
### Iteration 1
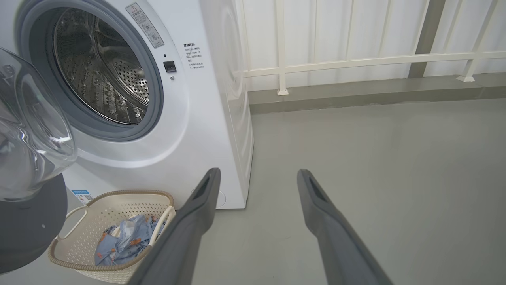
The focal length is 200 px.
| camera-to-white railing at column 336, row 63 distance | 44.3 inches |
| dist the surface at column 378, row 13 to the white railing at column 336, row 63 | 12.1 inches |
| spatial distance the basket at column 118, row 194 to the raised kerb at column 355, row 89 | 50.0 inches |
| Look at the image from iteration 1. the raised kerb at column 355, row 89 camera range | 45.5 inches |
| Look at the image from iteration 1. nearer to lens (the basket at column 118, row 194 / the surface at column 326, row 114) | The basket at column 118, row 194 |

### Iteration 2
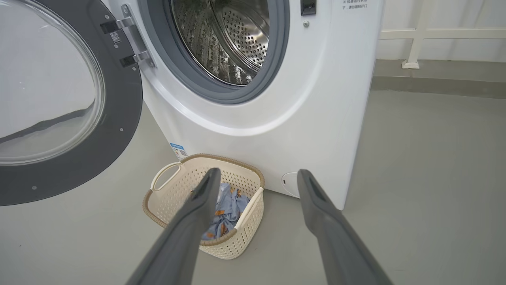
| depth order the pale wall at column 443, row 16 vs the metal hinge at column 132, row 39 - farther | The pale wall |
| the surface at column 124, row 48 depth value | 16.5 inches |
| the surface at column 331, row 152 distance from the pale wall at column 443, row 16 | 36.0 inches |
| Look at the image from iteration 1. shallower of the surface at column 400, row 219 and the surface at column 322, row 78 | The surface at column 400, row 219 |
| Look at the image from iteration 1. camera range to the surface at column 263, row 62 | 45.8 inches |
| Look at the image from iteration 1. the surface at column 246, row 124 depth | 29.2 inches |
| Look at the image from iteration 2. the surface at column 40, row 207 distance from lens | 28.6 inches |
